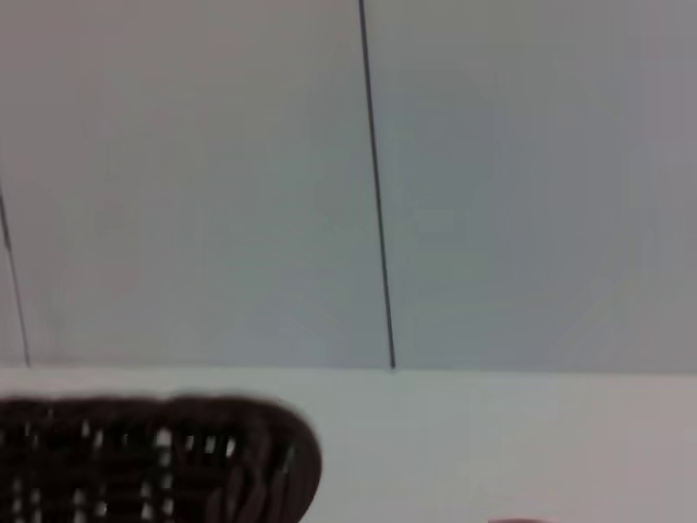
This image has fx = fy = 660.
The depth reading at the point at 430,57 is 50.5 centimeters.
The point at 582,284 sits 53.8 centimeters from the camera.
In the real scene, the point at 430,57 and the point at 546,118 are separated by 9.9 centimeters, point to point.
